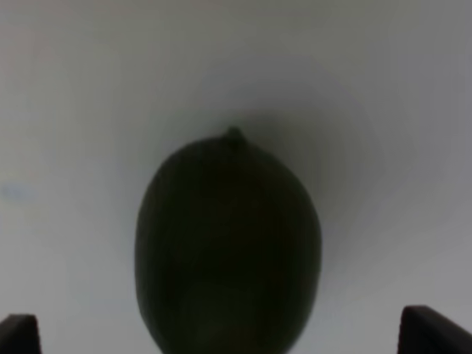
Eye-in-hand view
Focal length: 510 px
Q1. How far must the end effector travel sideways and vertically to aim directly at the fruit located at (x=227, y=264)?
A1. 0.3cm right and 0.4cm up

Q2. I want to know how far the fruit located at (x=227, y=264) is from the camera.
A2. About 14.4cm

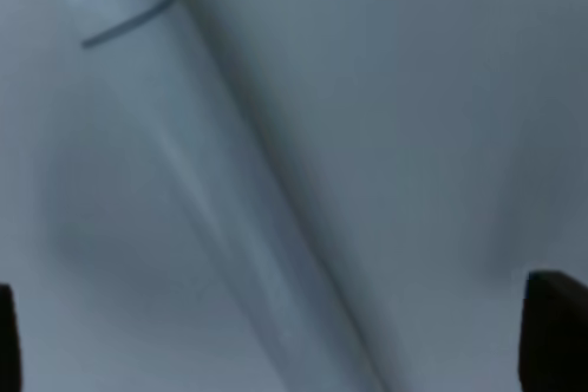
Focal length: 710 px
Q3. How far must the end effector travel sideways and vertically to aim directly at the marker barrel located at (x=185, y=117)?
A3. 1.4cm left and 3.0cm up

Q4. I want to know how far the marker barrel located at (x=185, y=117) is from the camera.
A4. About 12.3cm

